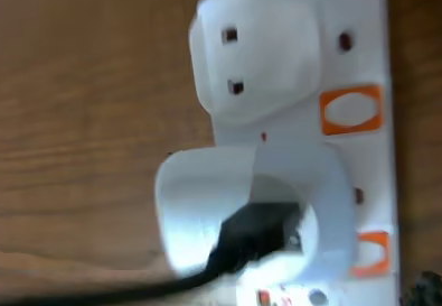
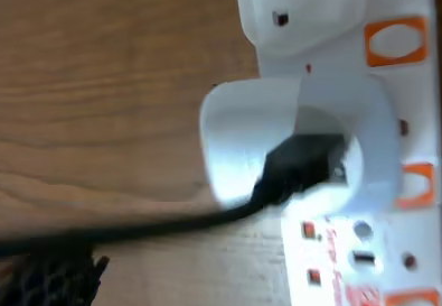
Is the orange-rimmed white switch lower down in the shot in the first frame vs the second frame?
yes
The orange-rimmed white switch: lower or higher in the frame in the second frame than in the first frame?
higher
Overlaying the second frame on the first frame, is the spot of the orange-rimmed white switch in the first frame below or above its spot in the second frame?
below
